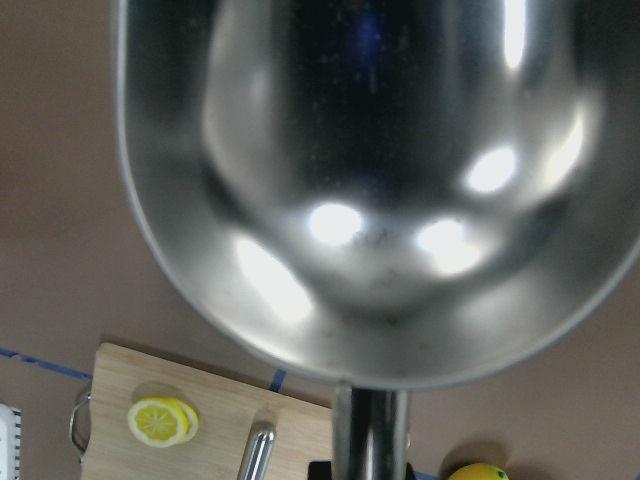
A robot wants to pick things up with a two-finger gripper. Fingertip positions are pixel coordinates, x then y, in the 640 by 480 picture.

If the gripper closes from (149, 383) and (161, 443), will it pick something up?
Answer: Yes

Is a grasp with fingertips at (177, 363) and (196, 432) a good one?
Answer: No

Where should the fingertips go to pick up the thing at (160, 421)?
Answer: [[125, 397], [206, 432]]

